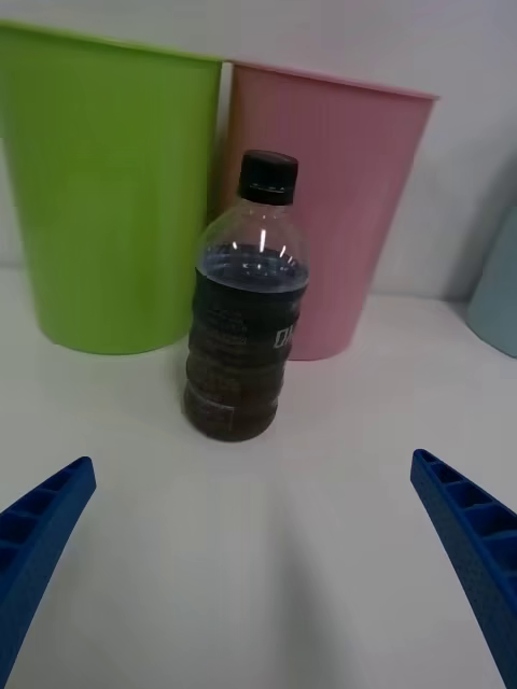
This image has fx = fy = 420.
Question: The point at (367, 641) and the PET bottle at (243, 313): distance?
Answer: 17 cm

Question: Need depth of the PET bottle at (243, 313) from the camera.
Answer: 24 cm

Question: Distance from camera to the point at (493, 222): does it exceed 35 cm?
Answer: yes

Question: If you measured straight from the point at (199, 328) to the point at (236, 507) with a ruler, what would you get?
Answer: 11 cm

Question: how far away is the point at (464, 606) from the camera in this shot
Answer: 22 cm

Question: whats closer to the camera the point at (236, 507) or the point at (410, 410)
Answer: the point at (236, 507)

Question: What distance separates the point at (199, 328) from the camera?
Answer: 26 cm

